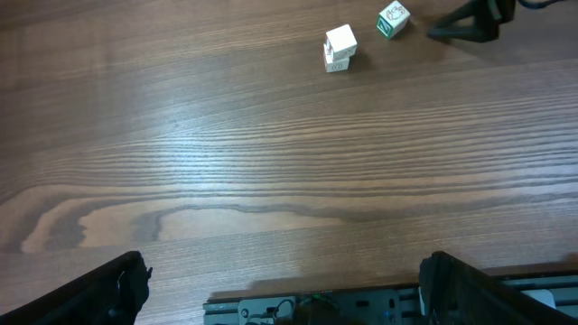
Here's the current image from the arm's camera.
the pale wooden cube seen at (334, 66) ahead of fingertips along the gripper's pointing direction (centimeters)	35.2
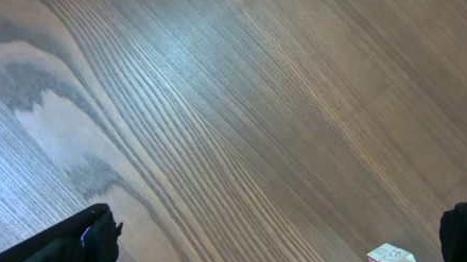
the pale wooden cube seen at (385, 255) ahead of fingertips along the gripper's pointing direction (centimeters)	20.8
